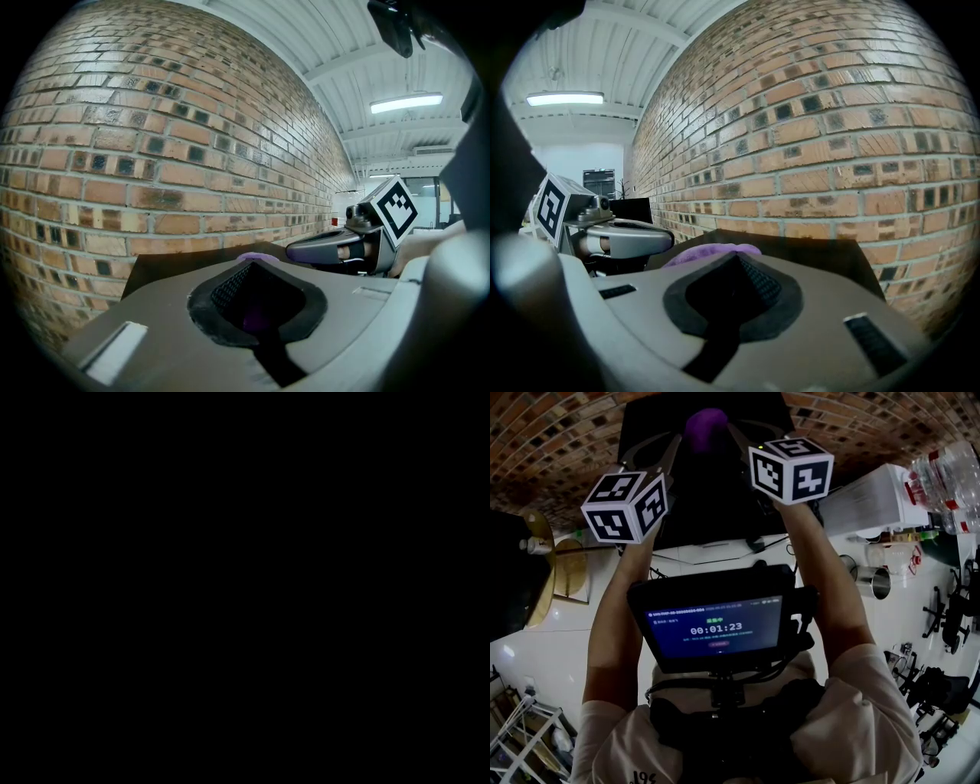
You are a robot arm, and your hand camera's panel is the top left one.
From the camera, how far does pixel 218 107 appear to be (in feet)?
1.047

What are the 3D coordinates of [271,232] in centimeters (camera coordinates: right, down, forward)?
(9.5, 15.1, 46.0)

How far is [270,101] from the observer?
1.573 ft

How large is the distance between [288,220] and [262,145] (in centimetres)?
36.8

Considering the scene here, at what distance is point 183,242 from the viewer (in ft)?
0.860

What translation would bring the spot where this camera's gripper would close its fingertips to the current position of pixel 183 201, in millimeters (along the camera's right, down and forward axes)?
(-171, -43, 157)

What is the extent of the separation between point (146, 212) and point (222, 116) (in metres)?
0.355

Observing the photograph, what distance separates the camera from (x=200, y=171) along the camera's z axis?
0.960ft

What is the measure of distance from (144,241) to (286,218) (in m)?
0.529

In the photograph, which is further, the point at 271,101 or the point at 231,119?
the point at 271,101

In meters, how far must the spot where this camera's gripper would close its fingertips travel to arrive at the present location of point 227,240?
0.254

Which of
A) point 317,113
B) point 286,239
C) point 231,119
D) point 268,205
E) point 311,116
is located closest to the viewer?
point 231,119

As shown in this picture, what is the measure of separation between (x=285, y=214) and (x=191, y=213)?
40.1cm

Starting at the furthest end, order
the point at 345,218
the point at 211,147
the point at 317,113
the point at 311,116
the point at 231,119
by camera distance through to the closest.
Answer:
1. the point at 317,113
2. the point at 311,116
3. the point at 345,218
4. the point at 231,119
5. the point at 211,147

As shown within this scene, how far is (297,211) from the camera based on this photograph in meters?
0.585

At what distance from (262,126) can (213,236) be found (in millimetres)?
456

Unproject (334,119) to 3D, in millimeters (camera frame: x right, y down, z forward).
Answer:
(1684, -1532, 1699)

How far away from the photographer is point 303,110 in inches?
28.17

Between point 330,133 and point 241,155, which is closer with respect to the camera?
point 241,155

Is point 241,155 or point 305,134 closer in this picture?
point 241,155

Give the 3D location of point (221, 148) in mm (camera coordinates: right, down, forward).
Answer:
(-81, -146, 331)

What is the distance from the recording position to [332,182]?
3.492ft

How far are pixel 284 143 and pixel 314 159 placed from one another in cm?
38.0

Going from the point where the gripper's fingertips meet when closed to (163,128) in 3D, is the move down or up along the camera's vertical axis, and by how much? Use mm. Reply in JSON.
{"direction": "up", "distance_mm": 226}

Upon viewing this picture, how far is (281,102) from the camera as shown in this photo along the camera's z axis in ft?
1.784

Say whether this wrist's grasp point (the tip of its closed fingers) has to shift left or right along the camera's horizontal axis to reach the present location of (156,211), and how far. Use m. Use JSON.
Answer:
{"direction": "left", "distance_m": 0.223}

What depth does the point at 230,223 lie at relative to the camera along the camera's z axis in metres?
0.348
